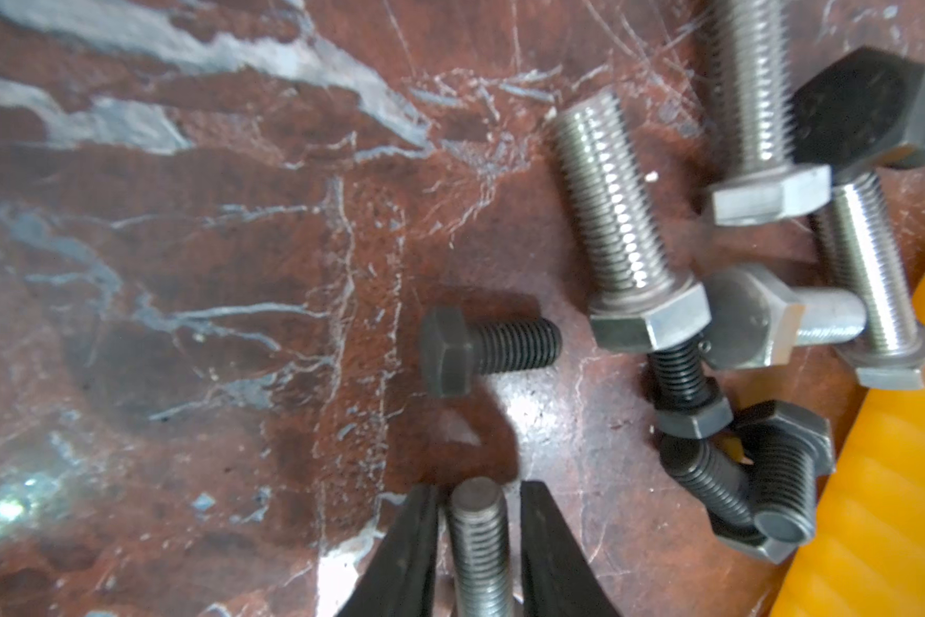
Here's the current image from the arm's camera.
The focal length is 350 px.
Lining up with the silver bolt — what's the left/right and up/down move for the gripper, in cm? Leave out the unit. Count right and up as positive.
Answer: 0.0, -0.4
